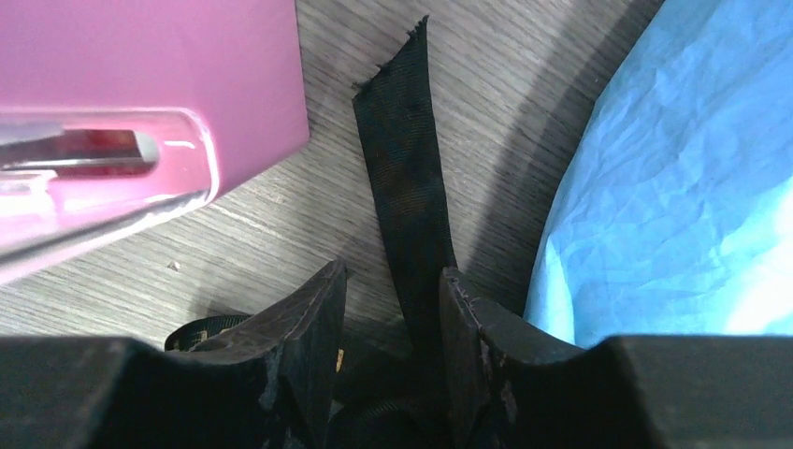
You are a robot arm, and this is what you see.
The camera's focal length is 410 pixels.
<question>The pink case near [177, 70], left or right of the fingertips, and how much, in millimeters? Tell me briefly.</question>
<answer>For the pink case: 29 mm left.</answer>
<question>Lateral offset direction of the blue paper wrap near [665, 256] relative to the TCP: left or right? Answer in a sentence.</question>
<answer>That's right.</answer>
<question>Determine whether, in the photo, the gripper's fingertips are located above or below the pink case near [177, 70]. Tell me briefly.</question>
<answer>The gripper's fingertips appear below the pink case near [177, 70] in the photo.</answer>
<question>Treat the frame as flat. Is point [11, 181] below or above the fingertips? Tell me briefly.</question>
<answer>Point [11, 181] appears above the fingertips in the frame.</answer>
